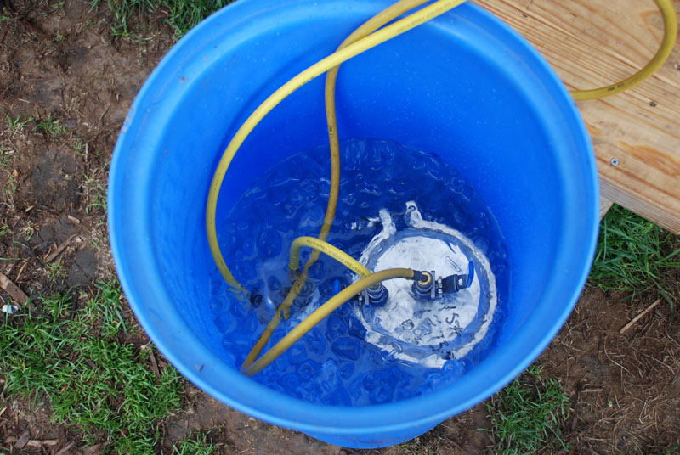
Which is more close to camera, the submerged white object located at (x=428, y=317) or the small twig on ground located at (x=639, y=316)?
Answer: Checking the submerged white object located at (x=428, y=317) against the small twig on ground located at (x=639, y=316), the one with less depth is the submerged white object.
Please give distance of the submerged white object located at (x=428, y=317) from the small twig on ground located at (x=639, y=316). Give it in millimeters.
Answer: The estimated distance from the small twig on ground located at (x=639, y=316) to the submerged white object located at (x=428, y=317) is 528 mm.
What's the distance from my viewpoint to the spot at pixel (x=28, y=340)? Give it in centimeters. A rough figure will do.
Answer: From the lens, the spot at pixel (x=28, y=340) is about 144 cm away.
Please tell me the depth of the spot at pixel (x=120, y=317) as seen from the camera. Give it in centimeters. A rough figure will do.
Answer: The spot at pixel (x=120, y=317) appears at a camera distance of 144 cm.
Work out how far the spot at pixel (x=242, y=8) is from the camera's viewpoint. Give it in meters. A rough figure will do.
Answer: The spot at pixel (x=242, y=8) is at a depth of 0.94 m.
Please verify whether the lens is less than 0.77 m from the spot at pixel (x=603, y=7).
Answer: no
